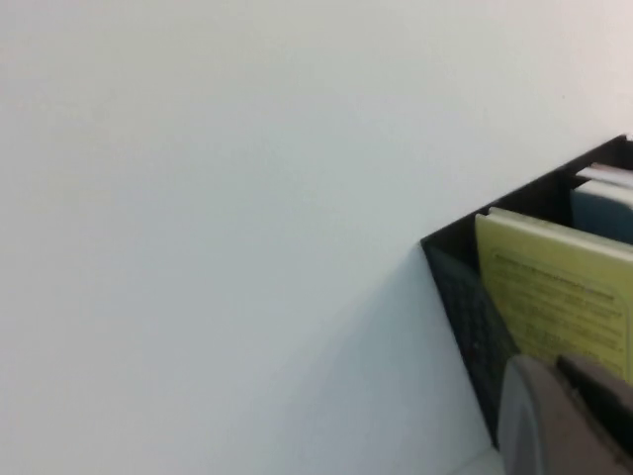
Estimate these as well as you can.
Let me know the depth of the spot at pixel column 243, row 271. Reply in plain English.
The spot at pixel column 243, row 271 sits about 473mm away.
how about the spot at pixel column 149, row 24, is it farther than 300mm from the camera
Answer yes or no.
Yes
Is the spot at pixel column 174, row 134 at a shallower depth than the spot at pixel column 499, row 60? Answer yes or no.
Yes
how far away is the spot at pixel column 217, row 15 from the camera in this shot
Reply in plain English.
The camera is 404mm from the spot at pixel column 217, row 15.
